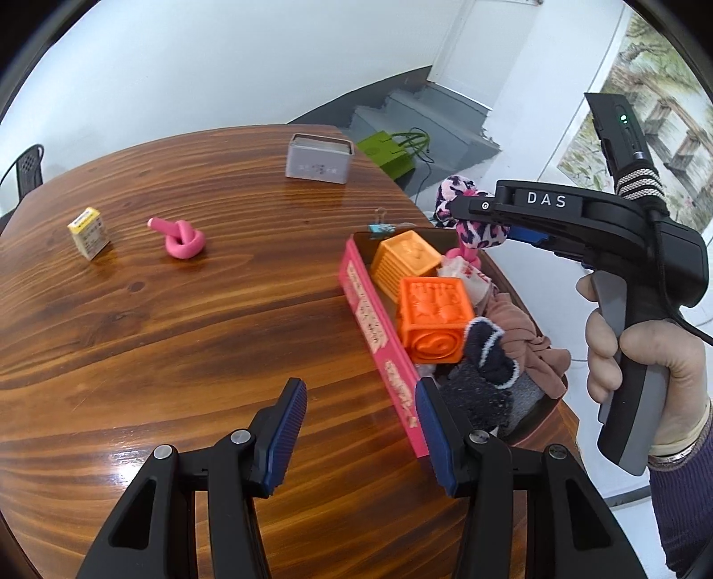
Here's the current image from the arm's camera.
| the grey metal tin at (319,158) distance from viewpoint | 0.39 m |
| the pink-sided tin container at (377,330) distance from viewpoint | 0.24 m |
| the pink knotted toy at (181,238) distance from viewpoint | 0.27 m |
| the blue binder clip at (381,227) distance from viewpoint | 0.28 m |
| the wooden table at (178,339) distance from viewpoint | 0.22 m |
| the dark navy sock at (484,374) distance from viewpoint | 0.16 m |
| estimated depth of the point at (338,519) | 0.17 m |
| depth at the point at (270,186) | 0.39 m |
